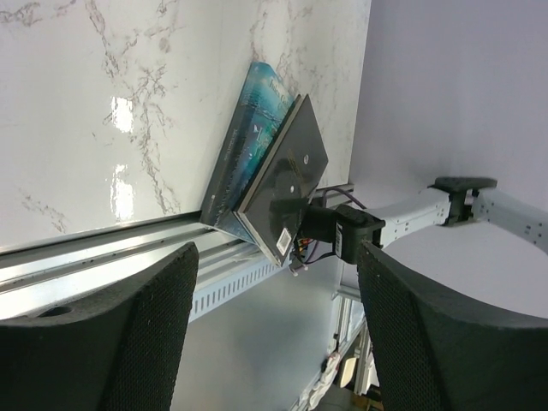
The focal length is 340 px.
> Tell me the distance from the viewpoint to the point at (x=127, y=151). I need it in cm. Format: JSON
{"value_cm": 30.0}
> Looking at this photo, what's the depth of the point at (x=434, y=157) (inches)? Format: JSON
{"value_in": 30.9}
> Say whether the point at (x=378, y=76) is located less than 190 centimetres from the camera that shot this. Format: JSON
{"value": true}
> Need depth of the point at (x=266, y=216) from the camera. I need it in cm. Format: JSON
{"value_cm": 44.4}
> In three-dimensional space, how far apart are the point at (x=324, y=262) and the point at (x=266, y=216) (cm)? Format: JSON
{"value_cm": 39.4}
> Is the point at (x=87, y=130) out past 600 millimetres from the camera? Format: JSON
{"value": false}
